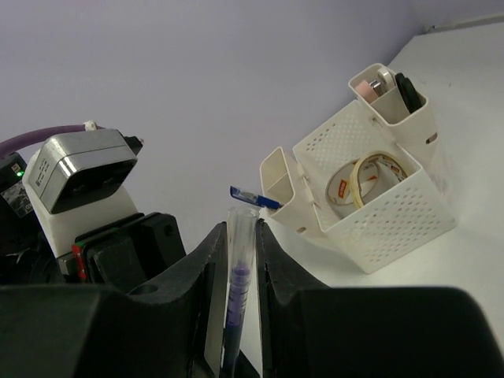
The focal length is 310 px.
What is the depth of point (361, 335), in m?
0.03
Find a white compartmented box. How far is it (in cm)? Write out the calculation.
Pixel: (410, 214)
Opposite edges: (309, 239), (435, 123)
Apparent size = √((435 - 309)² + (239 - 123)²) = 171 px
True size ≈ 18.4 cm
Distance from the camera = focal length · true size / apparent size = 310 · 18.4 / 171 = 33.4 cm
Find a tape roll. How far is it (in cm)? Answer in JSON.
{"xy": [379, 157], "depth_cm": 41.4}
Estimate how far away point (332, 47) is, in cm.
61.5
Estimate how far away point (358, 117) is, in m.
0.47
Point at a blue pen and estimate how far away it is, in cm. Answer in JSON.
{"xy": [256, 200], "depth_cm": 37.0}
